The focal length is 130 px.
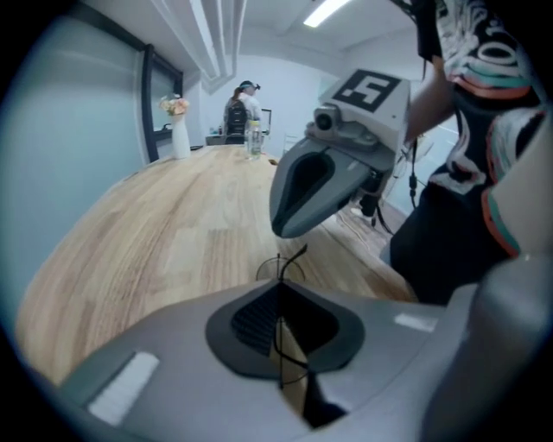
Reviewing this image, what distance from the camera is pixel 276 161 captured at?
0.608 m

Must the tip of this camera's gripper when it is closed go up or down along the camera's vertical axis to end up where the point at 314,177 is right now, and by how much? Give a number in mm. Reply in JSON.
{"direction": "up", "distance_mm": 101}

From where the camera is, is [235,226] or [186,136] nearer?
[235,226]

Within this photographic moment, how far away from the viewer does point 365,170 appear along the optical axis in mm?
99

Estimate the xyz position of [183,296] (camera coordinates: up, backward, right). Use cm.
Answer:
(-8.3, -10.5, -9.9)

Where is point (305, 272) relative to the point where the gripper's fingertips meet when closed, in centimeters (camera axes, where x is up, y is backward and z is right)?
(-1.4, -4.0, 2.5)

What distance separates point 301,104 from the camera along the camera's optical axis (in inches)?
105.83

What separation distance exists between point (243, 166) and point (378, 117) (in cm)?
49.2

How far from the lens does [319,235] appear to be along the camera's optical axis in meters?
0.208

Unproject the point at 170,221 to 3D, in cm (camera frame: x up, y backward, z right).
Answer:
(-0.8, -19.3, -19.2)

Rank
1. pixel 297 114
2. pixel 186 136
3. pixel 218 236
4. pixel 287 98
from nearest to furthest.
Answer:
pixel 218 236 < pixel 186 136 < pixel 287 98 < pixel 297 114

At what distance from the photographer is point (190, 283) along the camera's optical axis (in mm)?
118

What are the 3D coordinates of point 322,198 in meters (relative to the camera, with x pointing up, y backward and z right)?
(0.016, -0.110, 0.038)

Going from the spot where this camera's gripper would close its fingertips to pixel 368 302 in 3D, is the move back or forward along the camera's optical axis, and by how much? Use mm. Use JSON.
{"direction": "back", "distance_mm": 54}

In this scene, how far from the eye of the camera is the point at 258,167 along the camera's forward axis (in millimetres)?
498

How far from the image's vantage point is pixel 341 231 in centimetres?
22.0

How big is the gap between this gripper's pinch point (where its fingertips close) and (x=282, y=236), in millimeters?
37

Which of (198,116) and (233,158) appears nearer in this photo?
(233,158)

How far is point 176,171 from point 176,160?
27.8cm

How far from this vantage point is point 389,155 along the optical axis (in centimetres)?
9.0

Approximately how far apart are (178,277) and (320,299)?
0.496 ft

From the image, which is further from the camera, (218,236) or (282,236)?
(218,236)

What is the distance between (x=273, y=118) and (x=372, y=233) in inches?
128.97

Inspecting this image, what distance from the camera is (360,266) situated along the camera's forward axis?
16.1cm

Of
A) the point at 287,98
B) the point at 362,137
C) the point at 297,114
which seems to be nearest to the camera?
the point at 362,137

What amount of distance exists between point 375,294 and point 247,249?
175mm

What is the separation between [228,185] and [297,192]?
245mm
